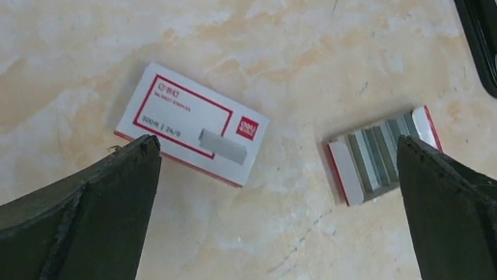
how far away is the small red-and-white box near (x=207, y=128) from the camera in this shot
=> 8.2 in
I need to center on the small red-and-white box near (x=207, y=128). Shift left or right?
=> Left
